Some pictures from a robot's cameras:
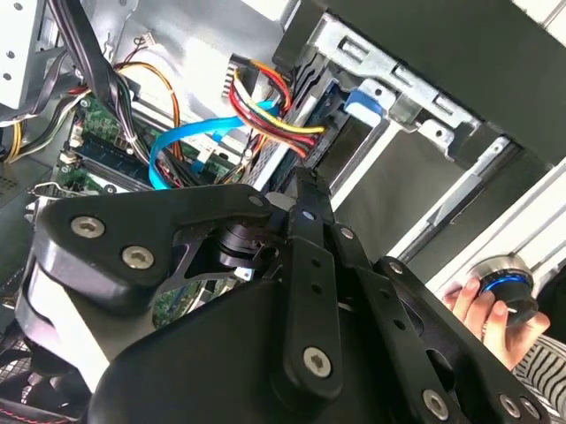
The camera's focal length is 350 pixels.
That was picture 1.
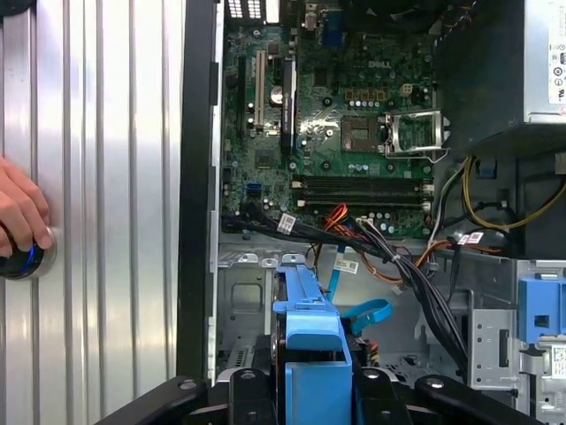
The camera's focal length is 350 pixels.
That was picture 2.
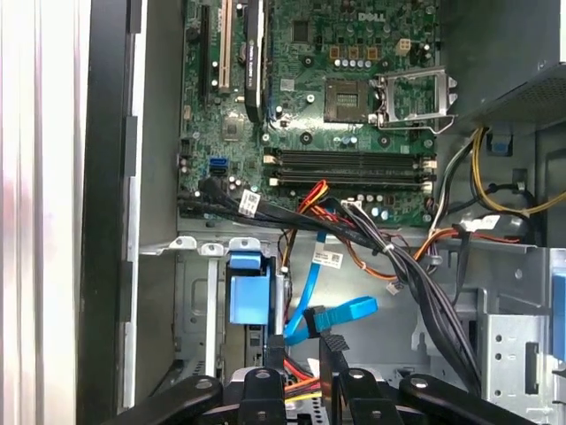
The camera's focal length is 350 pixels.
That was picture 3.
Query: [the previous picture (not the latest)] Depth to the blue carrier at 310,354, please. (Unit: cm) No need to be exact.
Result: 12 cm.
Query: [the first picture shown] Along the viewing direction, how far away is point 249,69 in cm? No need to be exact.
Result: 17 cm.
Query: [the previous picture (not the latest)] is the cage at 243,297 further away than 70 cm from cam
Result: No.
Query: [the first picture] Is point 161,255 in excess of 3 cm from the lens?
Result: Yes.
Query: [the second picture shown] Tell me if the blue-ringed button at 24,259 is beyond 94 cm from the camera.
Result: No.
